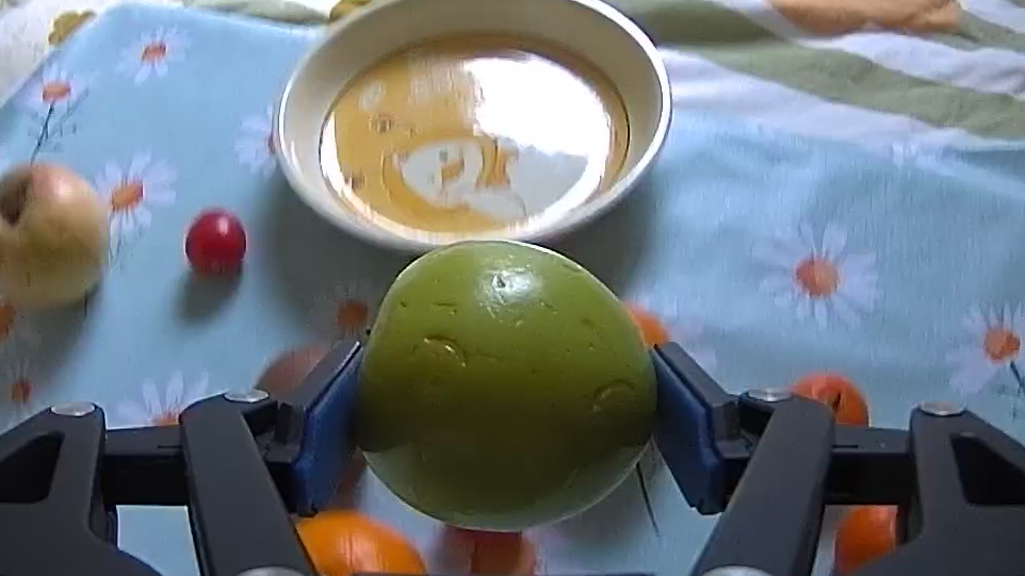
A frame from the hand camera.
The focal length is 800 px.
the white bowl at [511, 13] distance to camera - 45.9 centimetres
width of the larger green apple at [505, 397] - 4.5 centimetres
the white bowl at [511, 13] / the larger green apple at [505, 397] distance - 37.2 centimetres
farther of the larger green apple at [505, 397] and the small red fruit at [215, 243] - The small red fruit
